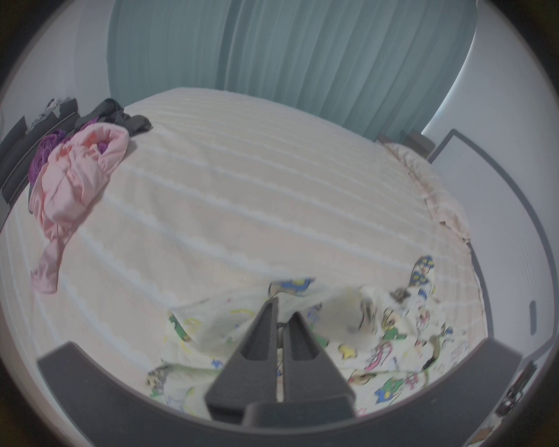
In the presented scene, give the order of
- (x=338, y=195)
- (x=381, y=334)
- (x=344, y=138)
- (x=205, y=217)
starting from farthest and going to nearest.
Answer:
1. (x=344, y=138)
2. (x=338, y=195)
3. (x=205, y=217)
4. (x=381, y=334)

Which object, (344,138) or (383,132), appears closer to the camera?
(344,138)

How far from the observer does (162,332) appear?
11.2 centimetres

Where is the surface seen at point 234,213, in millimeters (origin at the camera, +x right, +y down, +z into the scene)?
(-66, -15, 224)

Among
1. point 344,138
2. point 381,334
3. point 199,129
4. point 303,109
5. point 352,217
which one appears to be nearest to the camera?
point 381,334

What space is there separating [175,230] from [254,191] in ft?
0.466

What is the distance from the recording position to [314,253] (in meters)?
0.217

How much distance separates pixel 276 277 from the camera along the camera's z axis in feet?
0.601

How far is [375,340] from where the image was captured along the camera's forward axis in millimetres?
120

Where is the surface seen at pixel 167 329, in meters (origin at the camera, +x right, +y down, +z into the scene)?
(-0.116, 0.112, 0.115)

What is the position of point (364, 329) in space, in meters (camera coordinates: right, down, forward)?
(0.091, 0.111, 0.124)

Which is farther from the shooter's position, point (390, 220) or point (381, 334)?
point (390, 220)

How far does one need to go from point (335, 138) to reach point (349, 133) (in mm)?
292

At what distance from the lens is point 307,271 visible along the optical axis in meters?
0.197

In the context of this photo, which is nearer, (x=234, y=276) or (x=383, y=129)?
(x=234, y=276)

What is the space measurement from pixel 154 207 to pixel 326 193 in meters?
0.321

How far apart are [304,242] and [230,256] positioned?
109 millimetres

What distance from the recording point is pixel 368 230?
280 mm

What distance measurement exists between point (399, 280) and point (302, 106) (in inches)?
50.64

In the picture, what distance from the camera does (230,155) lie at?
1.020 feet

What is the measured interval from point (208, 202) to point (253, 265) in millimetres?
123

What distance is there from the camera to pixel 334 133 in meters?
0.647

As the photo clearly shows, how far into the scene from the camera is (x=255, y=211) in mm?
236
